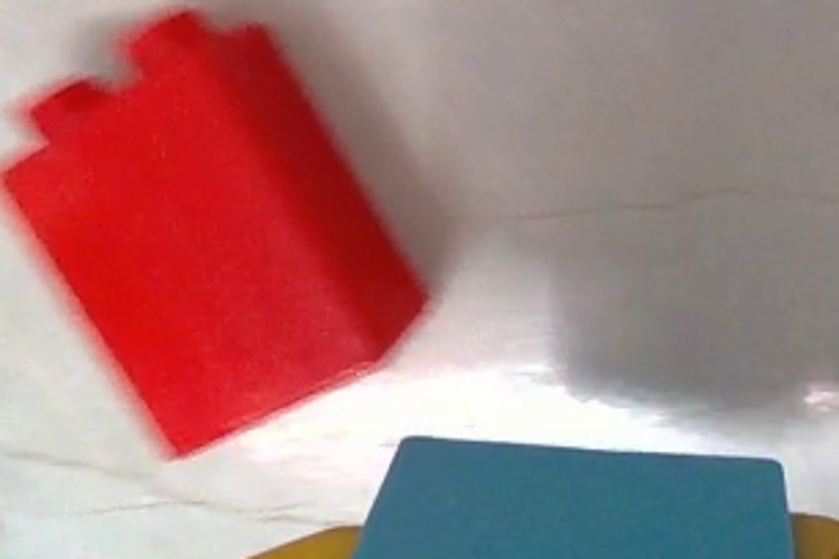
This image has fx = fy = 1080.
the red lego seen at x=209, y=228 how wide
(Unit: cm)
approx. 3.4 cm
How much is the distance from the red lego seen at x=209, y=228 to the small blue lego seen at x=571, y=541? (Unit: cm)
approx. 5.4 cm
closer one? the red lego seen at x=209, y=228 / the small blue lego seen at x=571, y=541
the small blue lego
